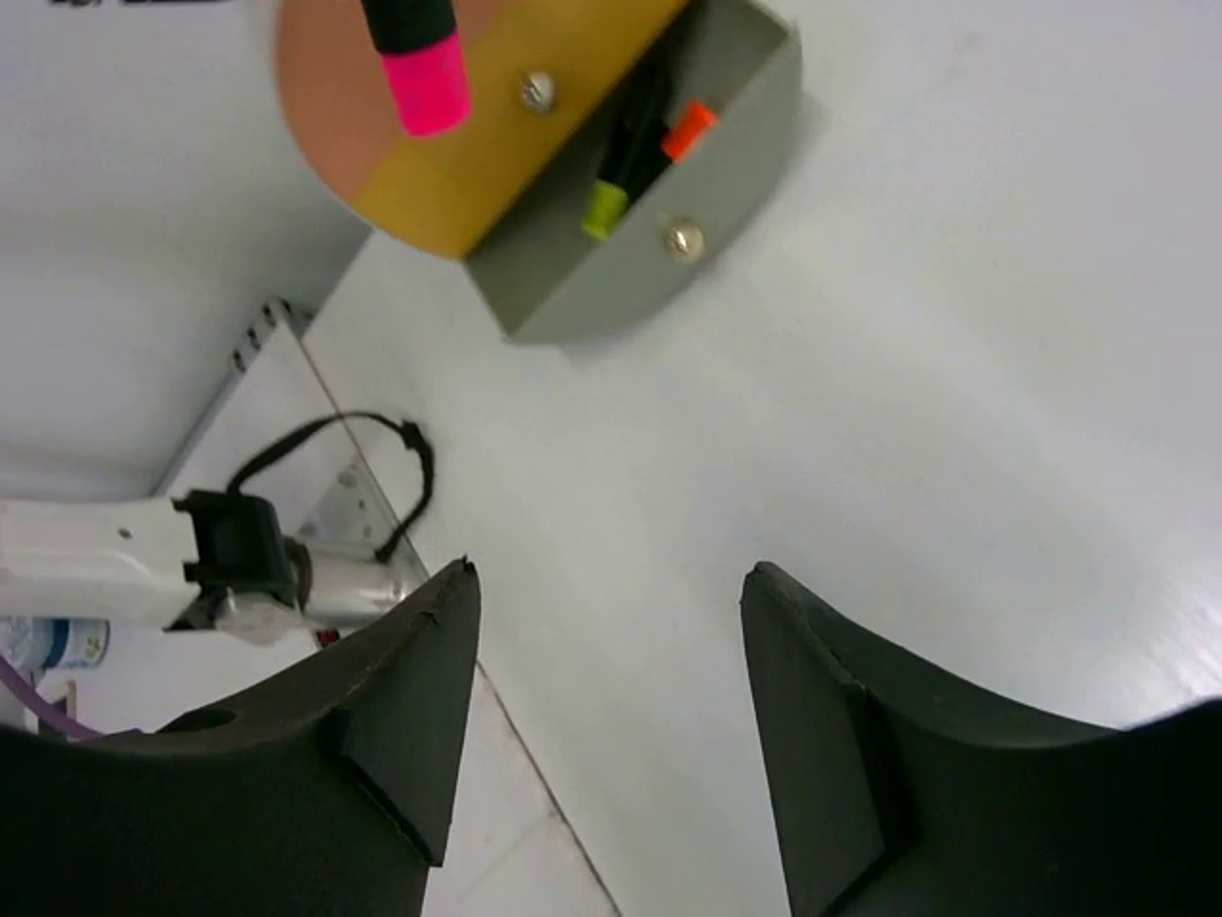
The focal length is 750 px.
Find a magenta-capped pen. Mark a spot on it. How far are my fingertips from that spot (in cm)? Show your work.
Where the fingertips would meet: pixel (611, 577), depth ≈ 14.9 cm
Magenta-capped pen: pixel (413, 33), depth ≈ 23.4 cm
Ahead = object depth − fingertip depth = 23.4 − 14.9 = 8.5 cm
Right of the fingertips ≈ -6.4 cm
Down from the fingertips ≈ -15.8 cm
Distance = √(ahead² + right² + down²) = √(8.5² + (-6.4)² + (-15.8)²) = 19.0 cm
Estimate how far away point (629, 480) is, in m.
0.48
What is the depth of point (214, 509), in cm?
46.0
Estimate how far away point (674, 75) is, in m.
0.45
